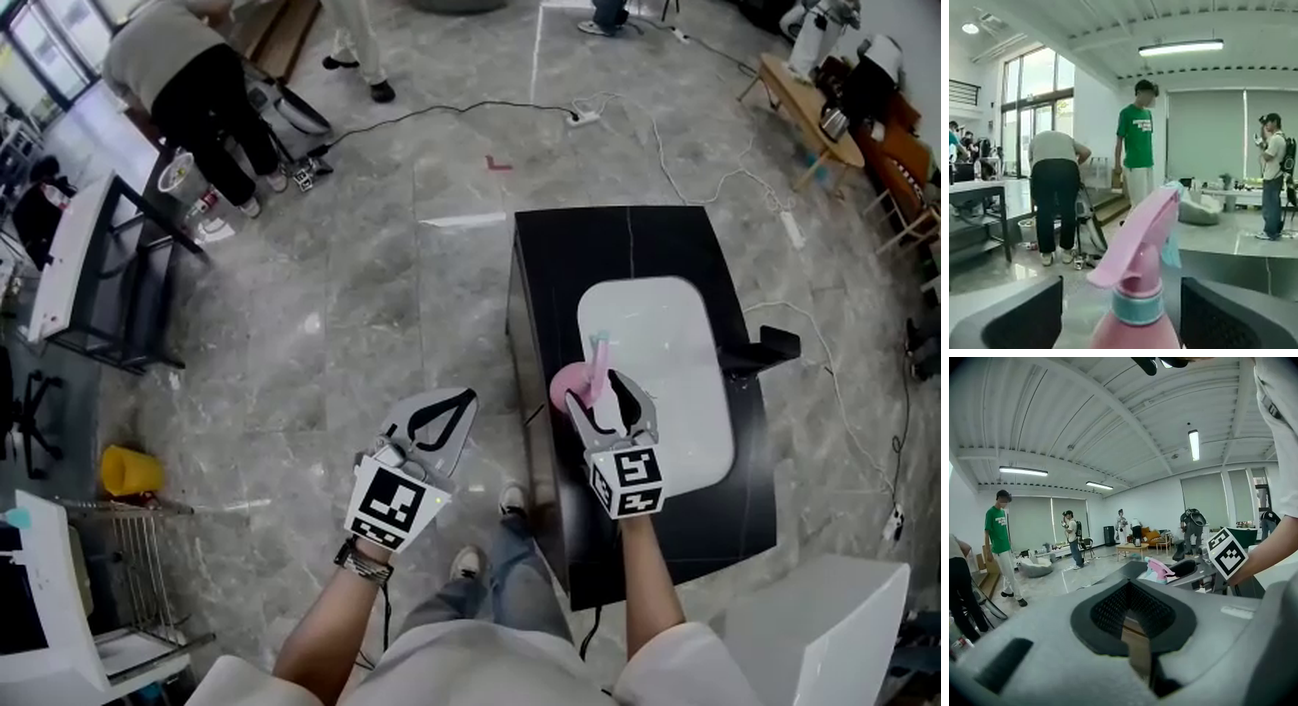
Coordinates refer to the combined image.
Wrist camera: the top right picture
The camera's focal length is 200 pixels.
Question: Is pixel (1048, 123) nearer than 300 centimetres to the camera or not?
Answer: Nope

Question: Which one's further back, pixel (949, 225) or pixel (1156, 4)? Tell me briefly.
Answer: In this photo, of pixel (949, 225) and pixel (1156, 4), the more distant one is pixel (1156, 4).

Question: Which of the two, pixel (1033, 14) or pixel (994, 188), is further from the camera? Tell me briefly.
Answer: Seen from the camera, of pixel (1033, 14) and pixel (994, 188) the further one is pixel (1033, 14).

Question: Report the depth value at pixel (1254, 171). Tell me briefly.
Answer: Pixel (1254, 171) appears at a camera distance of 396 centimetres.

